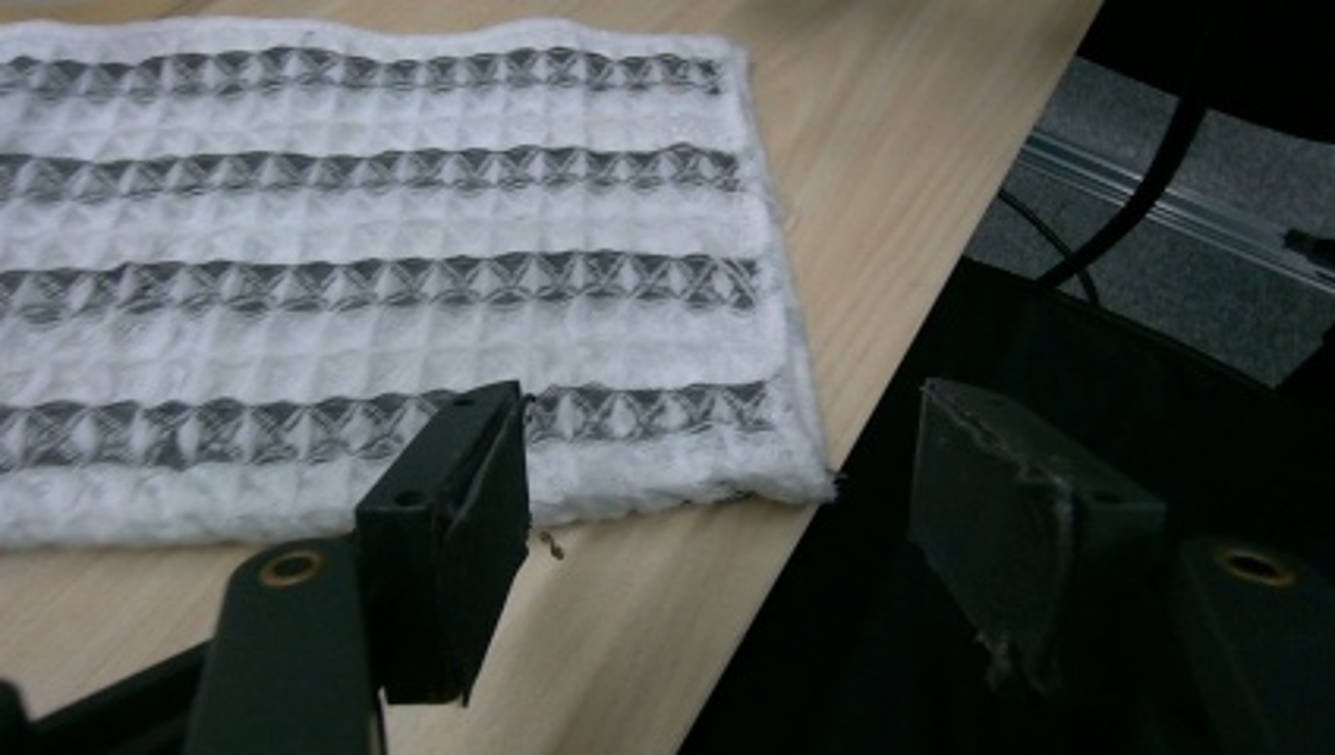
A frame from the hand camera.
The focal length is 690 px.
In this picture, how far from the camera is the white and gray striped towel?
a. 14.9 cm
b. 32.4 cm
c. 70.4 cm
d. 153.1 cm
a
